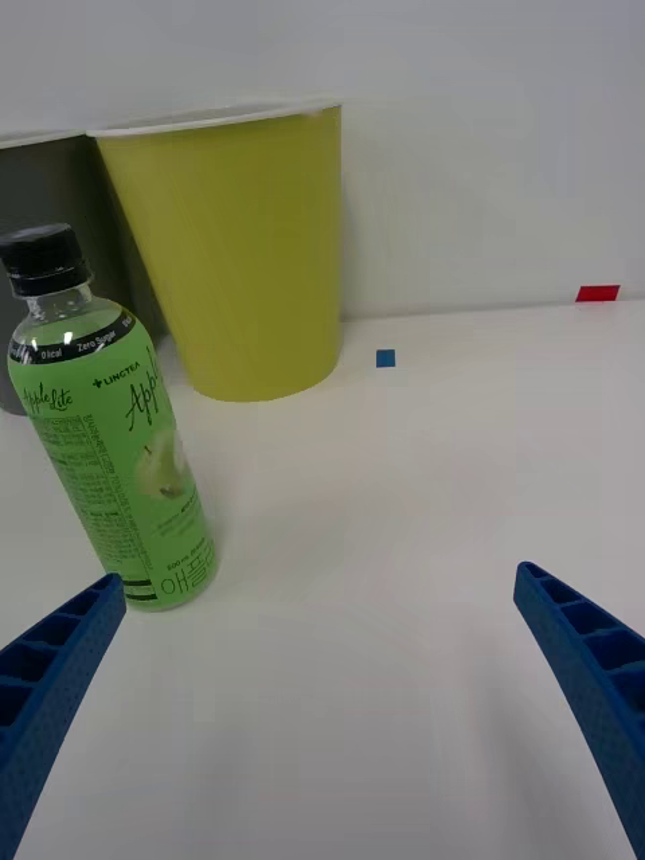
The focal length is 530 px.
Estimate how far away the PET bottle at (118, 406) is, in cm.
23.6
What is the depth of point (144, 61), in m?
0.486
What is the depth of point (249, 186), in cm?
37.2
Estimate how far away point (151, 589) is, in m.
0.288
